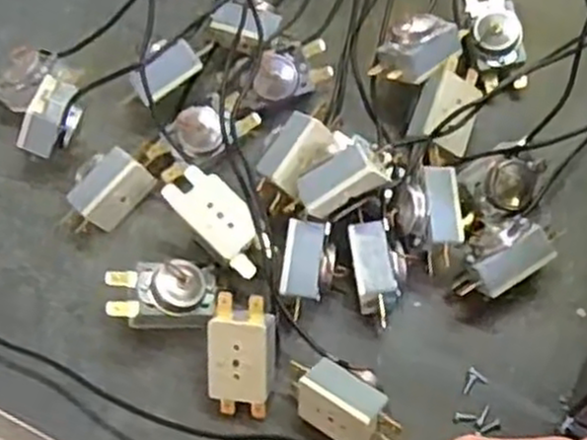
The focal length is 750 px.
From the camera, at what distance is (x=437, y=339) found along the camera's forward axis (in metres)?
0.363

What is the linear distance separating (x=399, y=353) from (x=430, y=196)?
77 mm

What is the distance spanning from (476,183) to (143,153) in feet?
0.574

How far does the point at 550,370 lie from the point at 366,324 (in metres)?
0.090

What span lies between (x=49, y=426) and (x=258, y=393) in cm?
10.4

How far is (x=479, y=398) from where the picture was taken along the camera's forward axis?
0.348 metres

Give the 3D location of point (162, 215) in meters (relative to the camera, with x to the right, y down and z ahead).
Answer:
(-0.069, -0.002, 0.406)

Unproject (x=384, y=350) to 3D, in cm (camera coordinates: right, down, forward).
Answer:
(4.4, 6.3, 36.4)

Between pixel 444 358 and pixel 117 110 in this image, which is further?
pixel 117 110

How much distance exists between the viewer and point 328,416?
1.094 ft

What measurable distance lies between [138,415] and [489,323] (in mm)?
175

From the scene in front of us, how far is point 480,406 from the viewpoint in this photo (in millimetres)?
346

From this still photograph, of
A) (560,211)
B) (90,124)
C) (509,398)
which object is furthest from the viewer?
(90,124)

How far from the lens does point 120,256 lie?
1.322 feet

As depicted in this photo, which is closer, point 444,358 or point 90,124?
point 444,358

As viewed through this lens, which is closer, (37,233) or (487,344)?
(487,344)

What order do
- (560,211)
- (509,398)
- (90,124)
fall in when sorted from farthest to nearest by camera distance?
(90,124) > (560,211) > (509,398)

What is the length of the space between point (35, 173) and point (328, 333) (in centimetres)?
18.9

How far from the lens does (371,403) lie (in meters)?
0.324

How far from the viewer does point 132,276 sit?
36.6 centimetres

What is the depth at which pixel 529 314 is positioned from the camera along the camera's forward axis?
0.362m

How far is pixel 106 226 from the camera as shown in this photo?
15.83 inches

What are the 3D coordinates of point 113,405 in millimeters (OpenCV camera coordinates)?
(-86, 89, 369)
